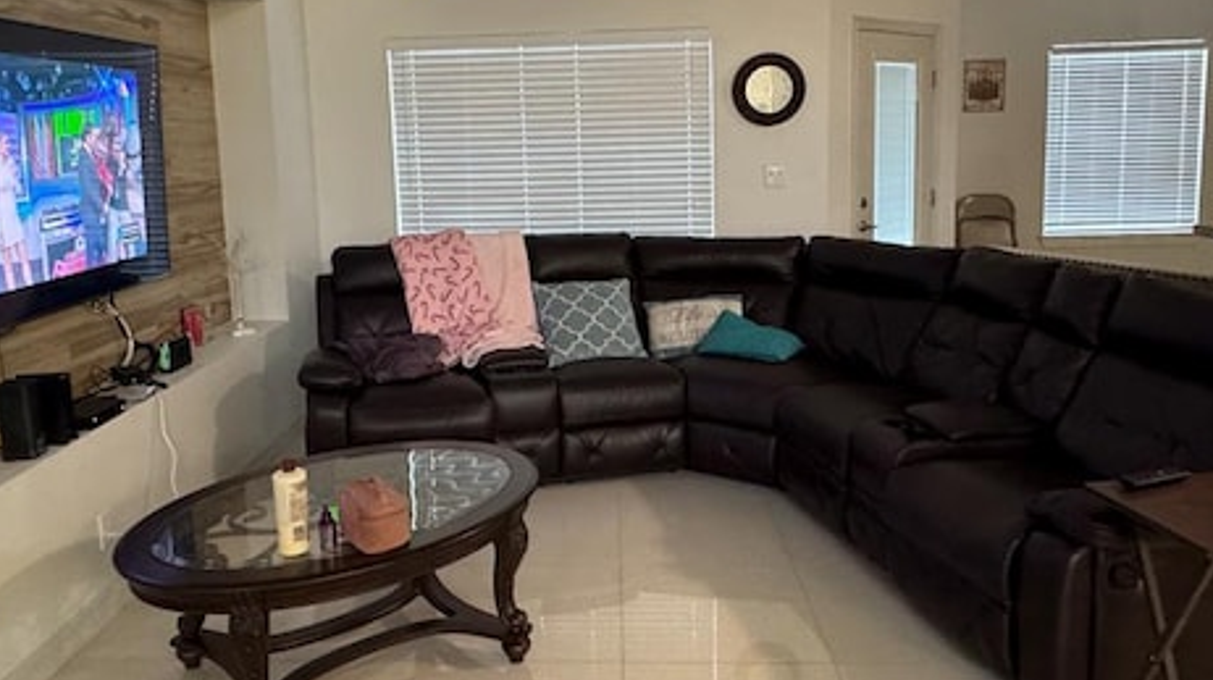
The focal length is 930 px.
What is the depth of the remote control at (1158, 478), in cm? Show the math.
Edge pixels: (1119, 484), (1190, 472)
Physical span across the line of sight: about 16.7 cm
Span in pixels = sqrt((1190 - 1119)^2 + (484 - 472)^2) = 72 px
Depth = focal length * physical span / span in pixels = 930 * 16.7 / 72 = 215.7 cm
